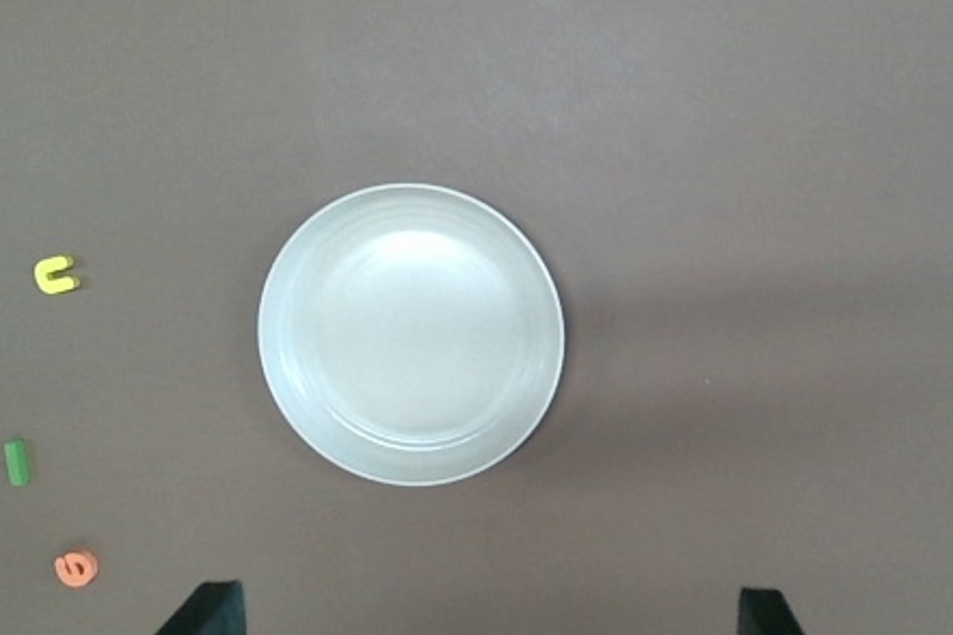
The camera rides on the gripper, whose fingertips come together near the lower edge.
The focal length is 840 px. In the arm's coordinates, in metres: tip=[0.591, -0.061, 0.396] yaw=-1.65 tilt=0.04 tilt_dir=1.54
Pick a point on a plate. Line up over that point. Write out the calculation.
Plate: at (411, 314)
Spot straight below the gripper: (553, 325)
Error right in the image ~ -0.095 m
Error up in the image ~ 0.006 m
Image right, in the arm's axes = (cos(yaw), sin(yaw)) = (cos(-1.65), sin(-1.65)) = (-0.079, -0.997)
Image up, in the arm's axes = (-sin(yaw), cos(yaw)) = (0.997, -0.079)
Move = error right * image right + error up * image up = -0.095 * (-0.079, -0.997) + 0.006 * (0.997, -0.079) = (0.013, 0.094) m
New position = tip + move = (0.591, -0.061) + (0.013, 0.094) = (0.604, 0.033) m
Length of the move = sqrt(0.013**2 + 0.094**2) = 0.095 m
Lined up already (within 0.02 m)? 0.095 >= 0.02, so no
